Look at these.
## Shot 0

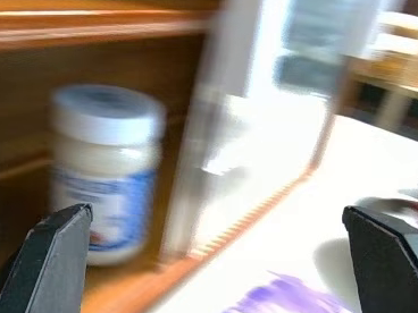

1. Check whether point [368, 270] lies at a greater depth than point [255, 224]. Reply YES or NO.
NO.
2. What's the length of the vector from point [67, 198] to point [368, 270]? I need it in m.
0.190 m.
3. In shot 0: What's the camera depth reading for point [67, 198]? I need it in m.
0.250 m.
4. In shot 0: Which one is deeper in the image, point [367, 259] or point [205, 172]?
Point [205, 172].
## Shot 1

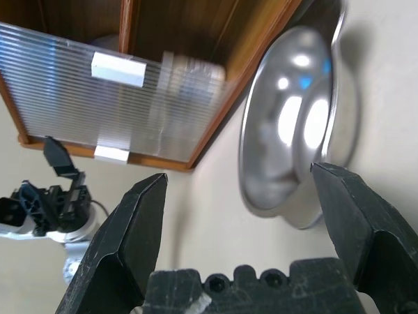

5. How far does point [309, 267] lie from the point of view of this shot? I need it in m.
0.062 m.
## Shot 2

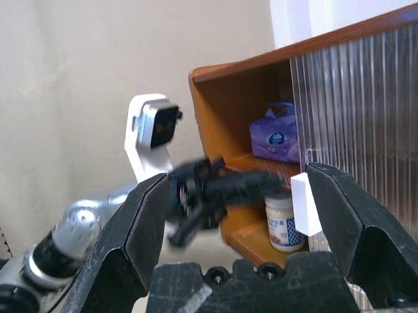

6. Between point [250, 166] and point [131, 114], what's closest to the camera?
Point [131, 114].
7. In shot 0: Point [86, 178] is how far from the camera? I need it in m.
0.242 m.
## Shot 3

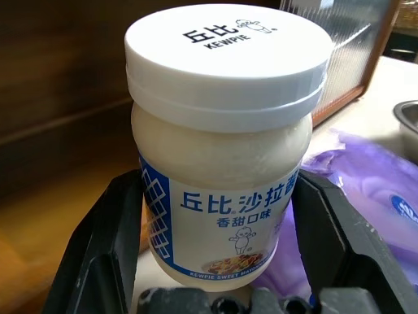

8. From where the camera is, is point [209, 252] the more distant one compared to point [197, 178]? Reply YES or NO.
YES.
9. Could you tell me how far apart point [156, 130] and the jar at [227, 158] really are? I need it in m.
0.019 m.
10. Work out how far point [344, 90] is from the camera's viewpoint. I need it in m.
0.413 m.
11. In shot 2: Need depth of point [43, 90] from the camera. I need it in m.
0.723 m.
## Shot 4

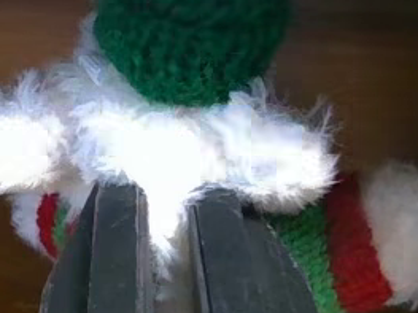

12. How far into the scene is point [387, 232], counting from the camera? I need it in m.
0.133 m.
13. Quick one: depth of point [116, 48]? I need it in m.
0.117 m.
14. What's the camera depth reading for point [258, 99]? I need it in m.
0.119 m.
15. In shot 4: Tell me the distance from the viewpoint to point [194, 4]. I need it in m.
0.113 m.
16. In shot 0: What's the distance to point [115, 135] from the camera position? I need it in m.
0.234 m.
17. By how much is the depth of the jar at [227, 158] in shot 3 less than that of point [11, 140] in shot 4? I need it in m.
0.049 m.
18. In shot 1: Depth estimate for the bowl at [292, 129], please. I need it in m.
0.226 m.
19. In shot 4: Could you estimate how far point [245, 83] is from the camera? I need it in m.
0.118 m.
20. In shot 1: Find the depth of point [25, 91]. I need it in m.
0.371 m.
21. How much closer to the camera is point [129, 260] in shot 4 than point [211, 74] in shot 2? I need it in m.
0.291 m.
